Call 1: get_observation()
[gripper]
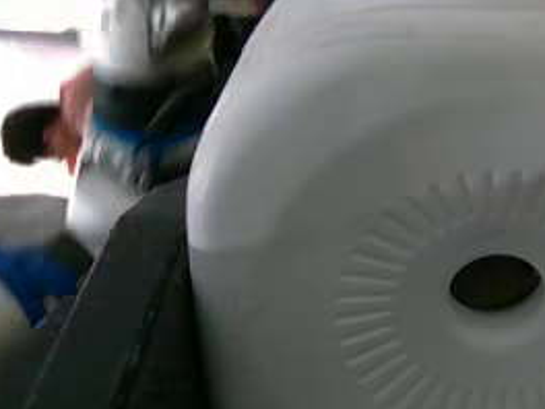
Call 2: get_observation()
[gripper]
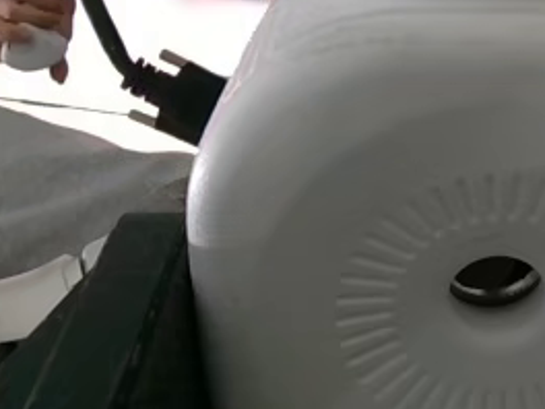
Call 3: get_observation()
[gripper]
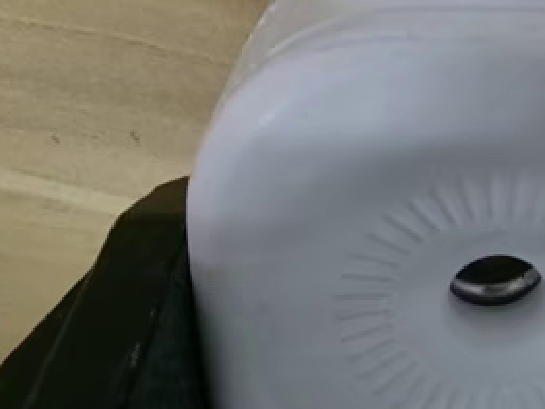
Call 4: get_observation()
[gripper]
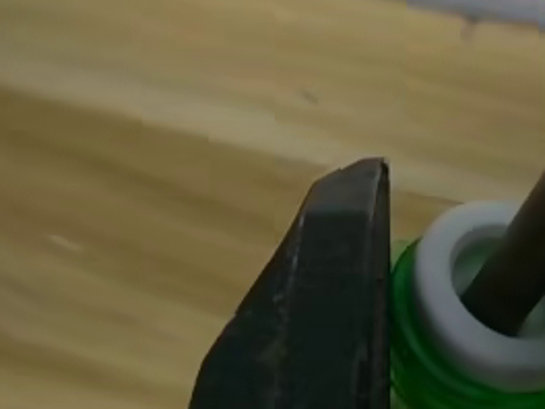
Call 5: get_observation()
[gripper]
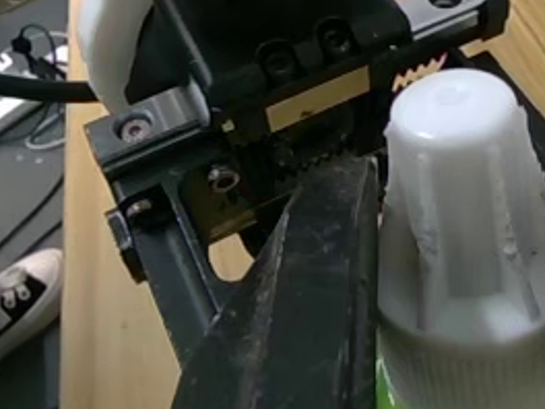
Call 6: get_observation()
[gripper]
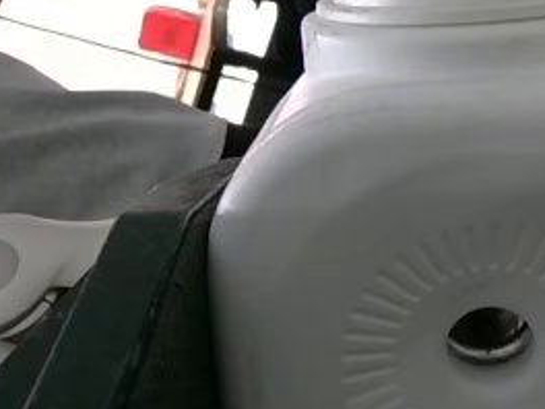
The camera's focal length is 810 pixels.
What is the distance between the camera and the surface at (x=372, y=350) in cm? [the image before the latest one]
roughly 6.8 cm
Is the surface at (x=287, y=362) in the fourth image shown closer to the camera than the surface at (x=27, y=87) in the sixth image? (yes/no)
yes
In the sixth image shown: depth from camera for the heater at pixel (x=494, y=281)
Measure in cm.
roughly 7.7 cm
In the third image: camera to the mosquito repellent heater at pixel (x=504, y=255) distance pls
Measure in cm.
roughly 7.6 cm
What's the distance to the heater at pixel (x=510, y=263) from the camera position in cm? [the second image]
roughly 7.6 cm
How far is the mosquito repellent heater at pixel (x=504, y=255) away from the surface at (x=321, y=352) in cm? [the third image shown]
roughly 1.9 cm
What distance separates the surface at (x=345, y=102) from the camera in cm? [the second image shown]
roughly 6.4 cm
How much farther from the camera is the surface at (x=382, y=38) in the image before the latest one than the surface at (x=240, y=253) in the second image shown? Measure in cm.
5.7 cm
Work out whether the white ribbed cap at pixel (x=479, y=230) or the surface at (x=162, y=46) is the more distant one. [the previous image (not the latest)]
the surface at (x=162, y=46)
